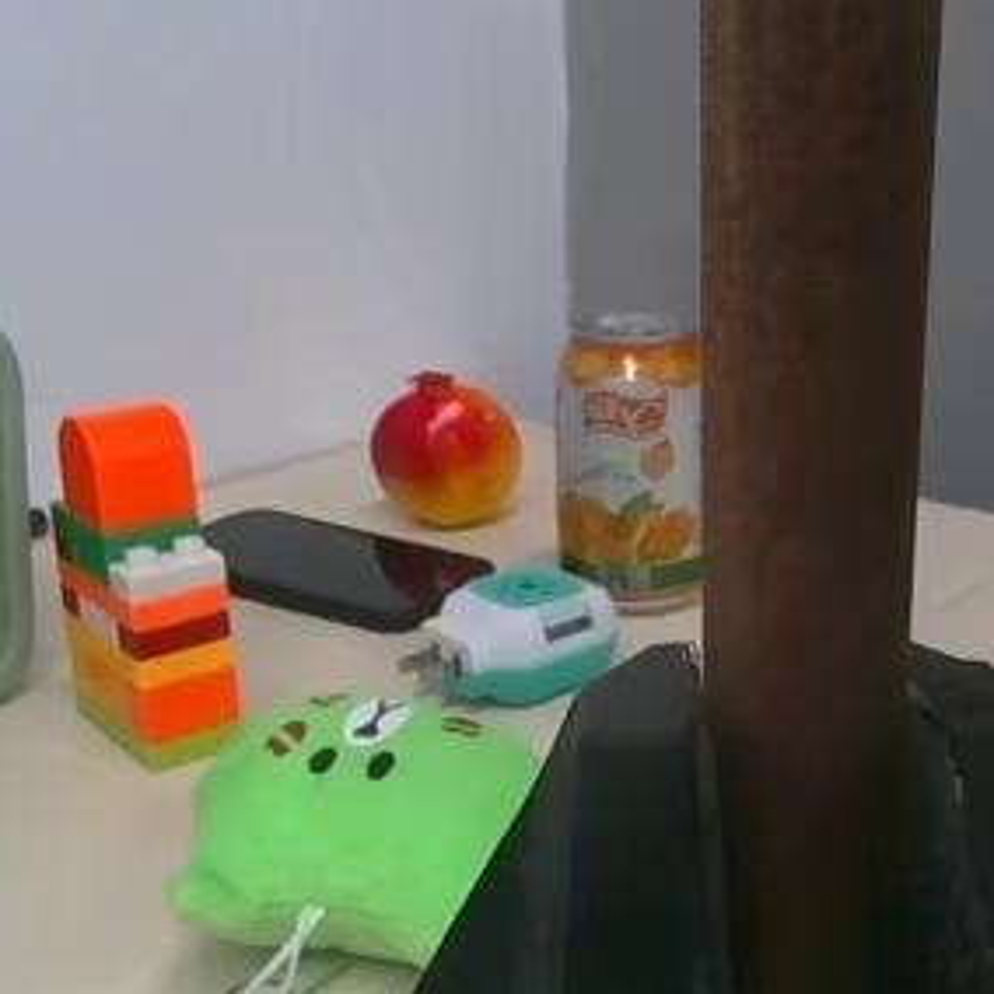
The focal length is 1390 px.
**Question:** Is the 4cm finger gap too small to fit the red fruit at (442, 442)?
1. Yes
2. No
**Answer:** 1.

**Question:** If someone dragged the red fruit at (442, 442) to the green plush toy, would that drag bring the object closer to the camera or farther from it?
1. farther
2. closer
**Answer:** 2.

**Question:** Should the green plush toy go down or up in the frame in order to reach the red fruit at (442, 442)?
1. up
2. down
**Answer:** 1.

